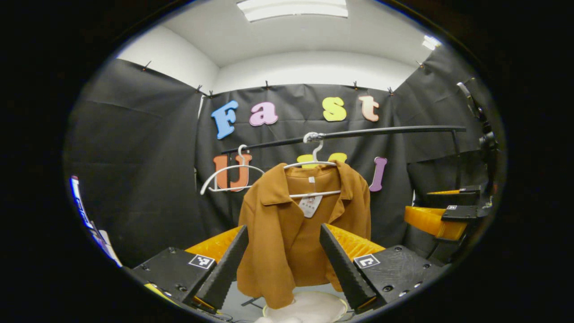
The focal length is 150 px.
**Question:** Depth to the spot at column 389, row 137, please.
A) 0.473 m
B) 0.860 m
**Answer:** B

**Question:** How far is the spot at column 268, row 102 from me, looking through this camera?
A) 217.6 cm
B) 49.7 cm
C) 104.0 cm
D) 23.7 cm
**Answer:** C

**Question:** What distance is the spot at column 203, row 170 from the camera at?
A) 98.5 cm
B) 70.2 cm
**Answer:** A

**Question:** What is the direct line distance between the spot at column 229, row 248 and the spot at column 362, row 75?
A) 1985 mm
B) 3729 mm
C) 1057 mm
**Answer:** A

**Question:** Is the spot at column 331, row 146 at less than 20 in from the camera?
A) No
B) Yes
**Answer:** A

